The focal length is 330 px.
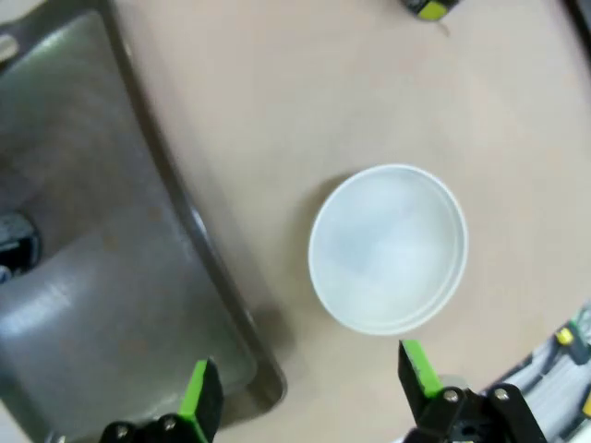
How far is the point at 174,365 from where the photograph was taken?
0.788ft

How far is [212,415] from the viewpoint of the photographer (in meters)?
0.103

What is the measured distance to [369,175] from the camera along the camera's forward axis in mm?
250

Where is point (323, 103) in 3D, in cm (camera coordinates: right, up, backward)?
(2.7, 9.5, -24.2)

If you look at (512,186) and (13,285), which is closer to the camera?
(13,285)

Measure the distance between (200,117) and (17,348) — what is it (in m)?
0.248

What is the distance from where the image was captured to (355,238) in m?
0.261

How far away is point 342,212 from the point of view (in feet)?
0.837

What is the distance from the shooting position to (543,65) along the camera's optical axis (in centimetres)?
29.3

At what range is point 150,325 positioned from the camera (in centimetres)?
23.3

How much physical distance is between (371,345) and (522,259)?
208 mm

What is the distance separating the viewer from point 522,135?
0.966 feet

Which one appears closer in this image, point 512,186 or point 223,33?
point 223,33

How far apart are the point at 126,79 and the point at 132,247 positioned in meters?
0.121

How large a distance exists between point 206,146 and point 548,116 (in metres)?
0.391

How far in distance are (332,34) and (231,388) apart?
29.9cm

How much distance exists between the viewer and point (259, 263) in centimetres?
24.8

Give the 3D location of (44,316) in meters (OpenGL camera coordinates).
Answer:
(-0.193, -0.069, -0.210)

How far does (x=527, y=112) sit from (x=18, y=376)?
580 mm

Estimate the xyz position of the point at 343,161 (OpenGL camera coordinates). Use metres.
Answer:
(0.043, 0.052, -0.252)
